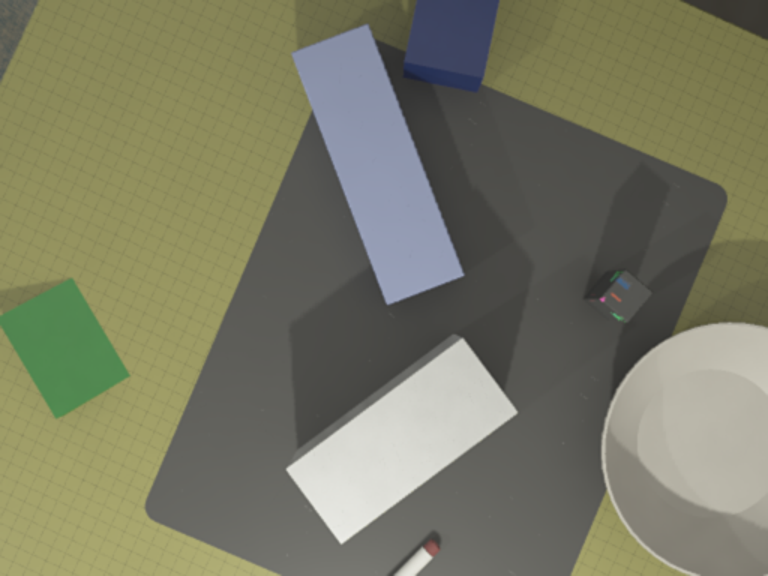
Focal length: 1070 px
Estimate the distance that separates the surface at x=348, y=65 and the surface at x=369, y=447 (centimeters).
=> 28.0cm
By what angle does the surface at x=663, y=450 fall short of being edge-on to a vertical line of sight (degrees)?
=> 90°
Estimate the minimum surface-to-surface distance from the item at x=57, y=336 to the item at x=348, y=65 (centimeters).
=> 21.0cm
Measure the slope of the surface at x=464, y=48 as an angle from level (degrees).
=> 0°
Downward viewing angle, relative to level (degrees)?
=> 89°
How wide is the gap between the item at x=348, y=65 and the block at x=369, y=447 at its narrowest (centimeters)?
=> 4.1cm
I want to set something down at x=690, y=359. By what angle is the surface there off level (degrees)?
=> 40°
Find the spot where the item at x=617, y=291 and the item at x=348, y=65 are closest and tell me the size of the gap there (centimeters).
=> 10.0cm
